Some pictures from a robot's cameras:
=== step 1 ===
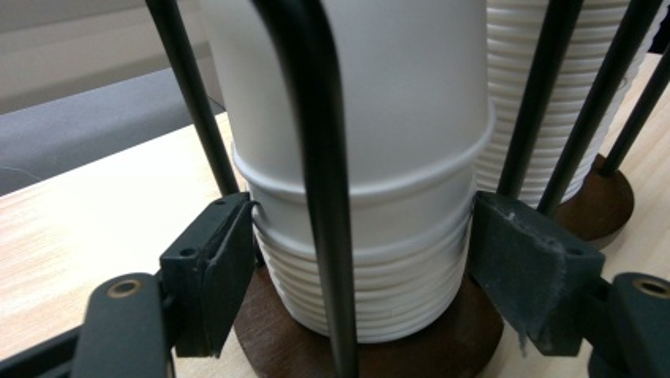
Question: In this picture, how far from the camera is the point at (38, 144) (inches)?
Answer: 50.3 in

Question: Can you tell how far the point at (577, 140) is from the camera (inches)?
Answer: 4.4 in

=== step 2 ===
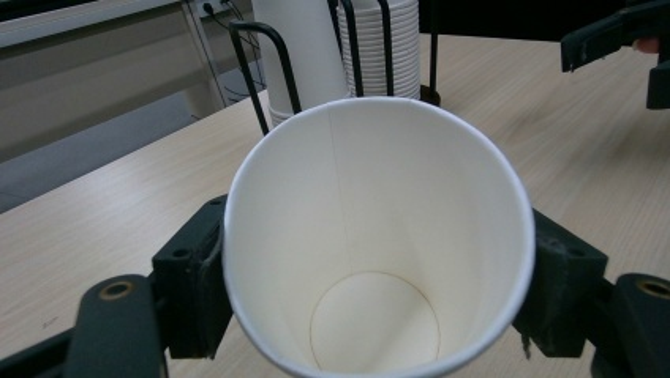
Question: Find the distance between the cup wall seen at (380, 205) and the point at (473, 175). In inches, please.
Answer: 1.2 in

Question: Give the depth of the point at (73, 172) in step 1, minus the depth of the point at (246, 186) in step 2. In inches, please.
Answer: 5.6 in

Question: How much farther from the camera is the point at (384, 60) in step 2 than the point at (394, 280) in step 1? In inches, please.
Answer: 9.0 in

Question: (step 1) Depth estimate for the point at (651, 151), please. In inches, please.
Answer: 7.9 in

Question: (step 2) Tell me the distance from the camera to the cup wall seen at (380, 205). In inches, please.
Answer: 4.0 in

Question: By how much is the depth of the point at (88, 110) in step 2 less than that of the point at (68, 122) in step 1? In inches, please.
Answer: 10.0 in

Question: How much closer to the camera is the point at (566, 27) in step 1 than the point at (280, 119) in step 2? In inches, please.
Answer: 8.2 in

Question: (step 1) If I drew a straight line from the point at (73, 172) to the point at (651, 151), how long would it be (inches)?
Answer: 14.1 in

